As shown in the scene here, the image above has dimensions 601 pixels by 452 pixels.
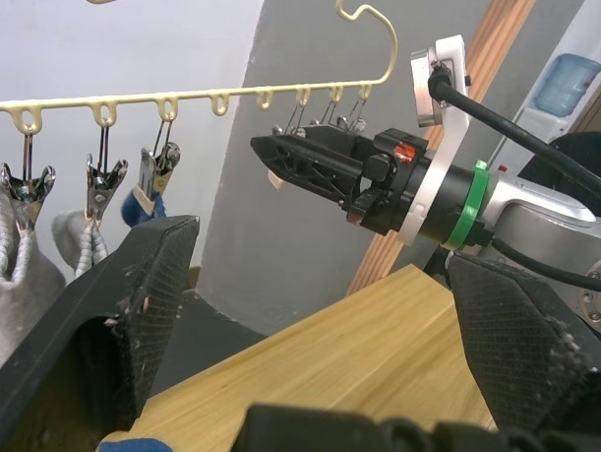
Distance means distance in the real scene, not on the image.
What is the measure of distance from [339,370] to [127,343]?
1.290 ft

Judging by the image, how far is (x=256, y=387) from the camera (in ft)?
1.243

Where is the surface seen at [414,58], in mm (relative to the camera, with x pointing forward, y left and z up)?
(215, -65, 95)

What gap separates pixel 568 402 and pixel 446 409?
0.397 metres

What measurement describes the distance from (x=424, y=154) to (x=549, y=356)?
177 millimetres

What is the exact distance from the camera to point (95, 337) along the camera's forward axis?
0.060m

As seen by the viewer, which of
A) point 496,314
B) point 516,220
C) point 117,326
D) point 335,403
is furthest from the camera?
point 335,403

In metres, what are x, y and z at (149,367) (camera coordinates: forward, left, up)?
(0.072, 0.029, -0.027)

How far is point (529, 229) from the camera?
207mm

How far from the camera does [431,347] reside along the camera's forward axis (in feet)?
1.616

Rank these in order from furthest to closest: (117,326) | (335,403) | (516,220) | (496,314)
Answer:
(335,403), (516,220), (496,314), (117,326)

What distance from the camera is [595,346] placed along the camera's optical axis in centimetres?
6.1

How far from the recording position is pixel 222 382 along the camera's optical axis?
37.6cm

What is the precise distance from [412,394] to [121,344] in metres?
0.417

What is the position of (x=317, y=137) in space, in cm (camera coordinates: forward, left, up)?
(24.3, -1.0, 5.6)

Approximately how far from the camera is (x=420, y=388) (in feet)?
1.391

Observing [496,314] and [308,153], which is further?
[308,153]

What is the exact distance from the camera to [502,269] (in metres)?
0.085

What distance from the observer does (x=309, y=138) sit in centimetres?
24.2

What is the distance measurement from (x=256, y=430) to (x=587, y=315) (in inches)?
8.68

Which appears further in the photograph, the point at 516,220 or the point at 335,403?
the point at 335,403

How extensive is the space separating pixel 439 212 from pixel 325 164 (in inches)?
2.82

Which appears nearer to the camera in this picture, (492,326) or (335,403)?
(492,326)
